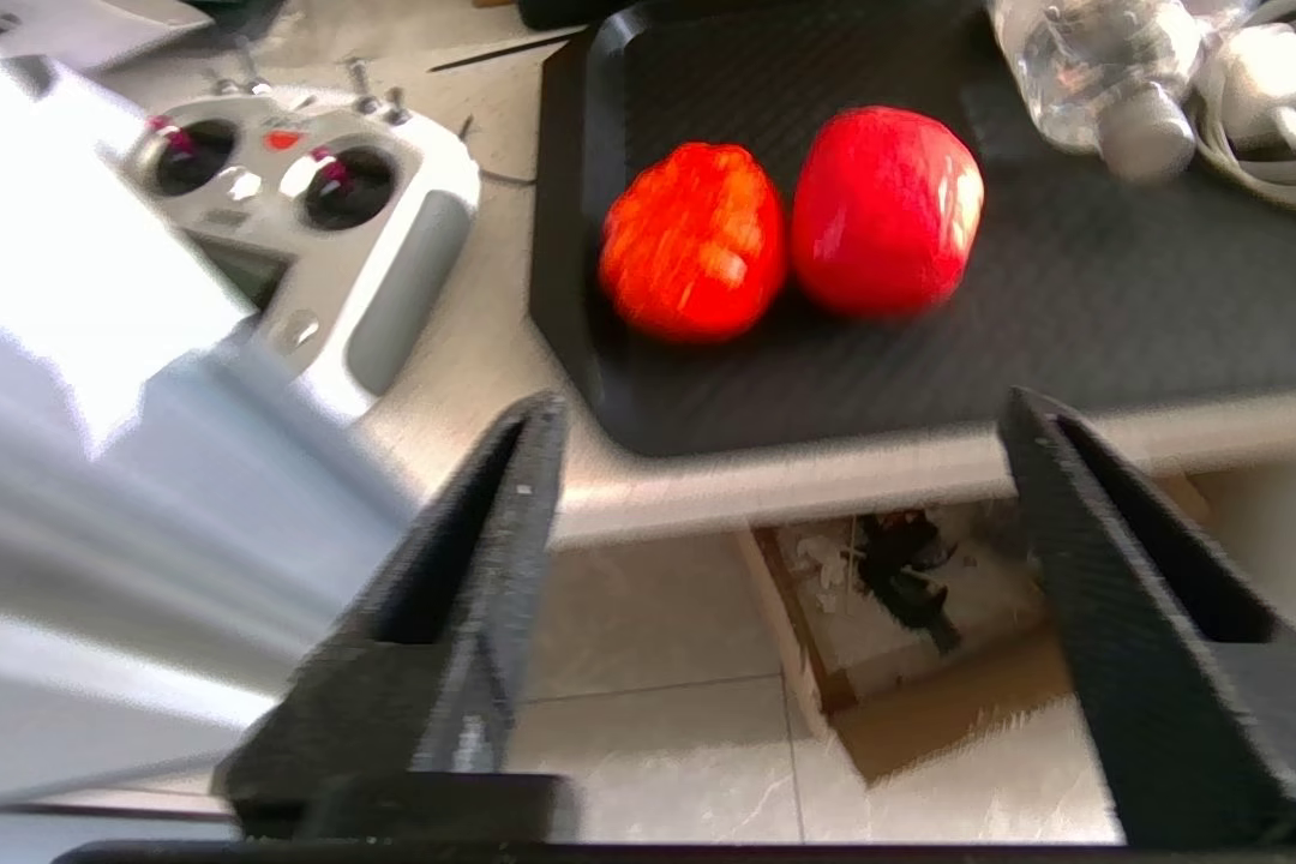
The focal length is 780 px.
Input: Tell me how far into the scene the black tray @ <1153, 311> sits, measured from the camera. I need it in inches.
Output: The camera is 13.7 in from the black tray @ <1153, 311>.
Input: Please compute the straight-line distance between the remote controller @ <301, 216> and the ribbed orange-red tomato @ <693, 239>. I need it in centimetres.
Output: Somewhere around 19.7 cm.
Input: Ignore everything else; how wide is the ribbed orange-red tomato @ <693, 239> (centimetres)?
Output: Close to 8.2 cm.
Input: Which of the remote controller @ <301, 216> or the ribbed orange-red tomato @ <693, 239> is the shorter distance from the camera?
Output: It looks like the ribbed orange-red tomato is nearer.
